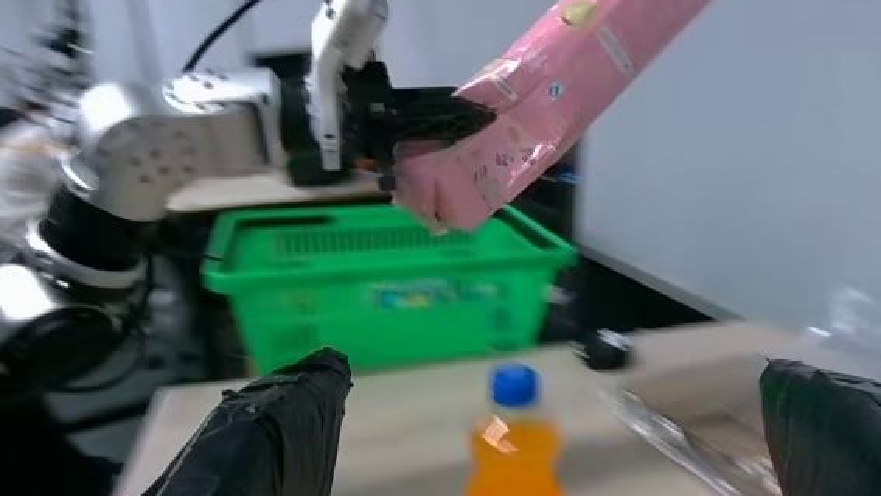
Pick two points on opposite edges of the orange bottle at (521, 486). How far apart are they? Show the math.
True size ≈ 5.4 cm
Opposite edges: (468, 483), (559, 489)
Apparent size = √((559 - 468)² + (489 - 483)²) = 91 px
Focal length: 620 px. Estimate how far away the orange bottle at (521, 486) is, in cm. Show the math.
Depth = focal length · true size / apparent size = 620 · 5.4 / 91 = 36.8 cm
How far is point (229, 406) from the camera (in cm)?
7.5
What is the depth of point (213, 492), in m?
0.061
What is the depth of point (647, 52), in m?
0.430
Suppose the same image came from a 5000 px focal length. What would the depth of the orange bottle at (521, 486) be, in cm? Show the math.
Depth = focal length · true size / apparent size = 5000 · 5.4 / 91 = 296.7 cm
